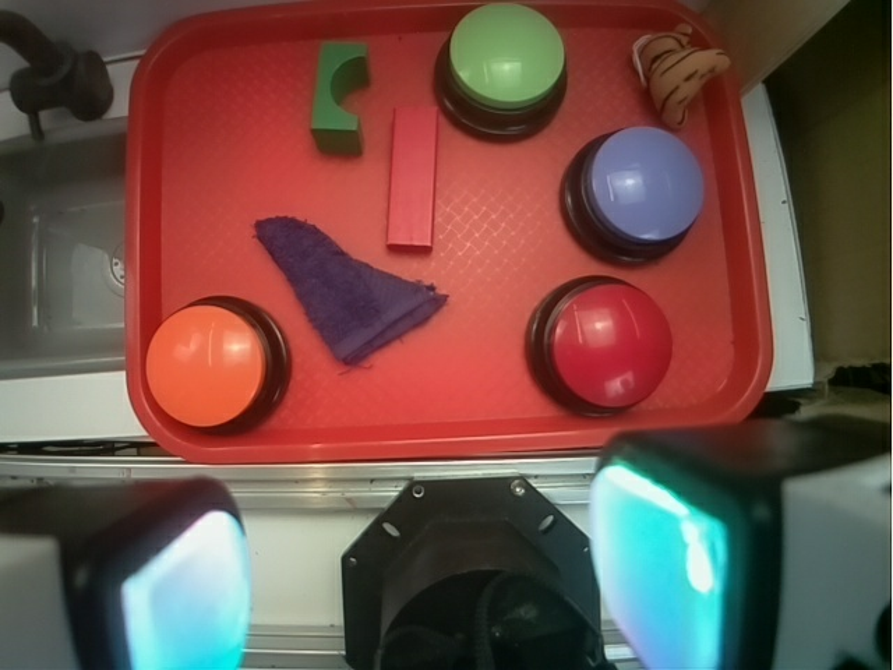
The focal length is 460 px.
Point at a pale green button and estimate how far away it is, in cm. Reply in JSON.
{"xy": [505, 57], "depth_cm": 27.1}
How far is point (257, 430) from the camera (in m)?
0.288
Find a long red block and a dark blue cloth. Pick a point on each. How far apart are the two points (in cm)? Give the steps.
Long red block: pixel (412, 180), depth: about 28.5 cm
Dark blue cloth: pixel (341, 288), depth: about 28.5 cm
Difference in the image plane: about 8.0 cm
Depth difference = 28.5 - 28.5 = 0.0 cm
Distance = sqrt(difference in the image plane^2 + depth difference^2) = sqrt(8.0^2 + 0.0^2) = 8.0 cm
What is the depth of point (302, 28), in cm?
30.2
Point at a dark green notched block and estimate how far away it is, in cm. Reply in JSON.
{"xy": [338, 98], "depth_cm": 29.2}
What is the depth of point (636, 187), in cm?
26.5
